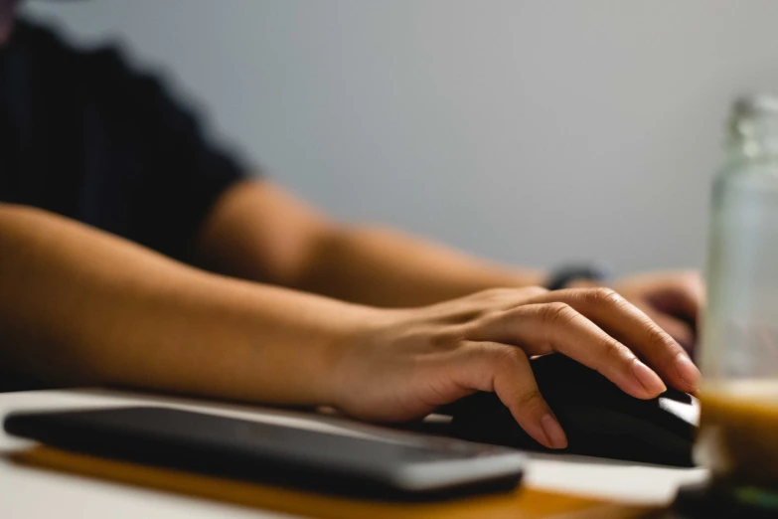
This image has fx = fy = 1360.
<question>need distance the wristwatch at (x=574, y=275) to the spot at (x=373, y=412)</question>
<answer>33.2 cm.</answer>
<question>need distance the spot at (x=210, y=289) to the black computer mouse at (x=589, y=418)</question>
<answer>20.4 cm.</answer>
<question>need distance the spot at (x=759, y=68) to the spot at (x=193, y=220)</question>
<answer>57.0 cm.</answer>
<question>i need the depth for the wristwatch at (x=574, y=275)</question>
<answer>91.0 cm.</answer>
